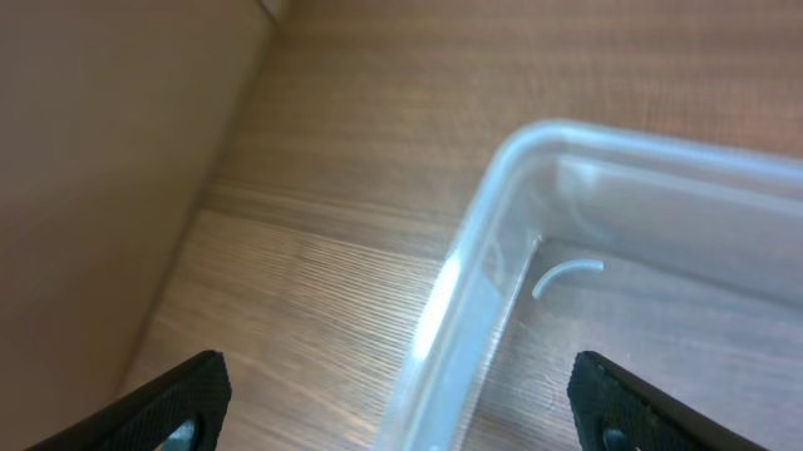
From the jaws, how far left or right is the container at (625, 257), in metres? right: 0.116
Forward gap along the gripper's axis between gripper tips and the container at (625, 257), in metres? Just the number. 0.111
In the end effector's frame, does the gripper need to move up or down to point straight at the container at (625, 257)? down
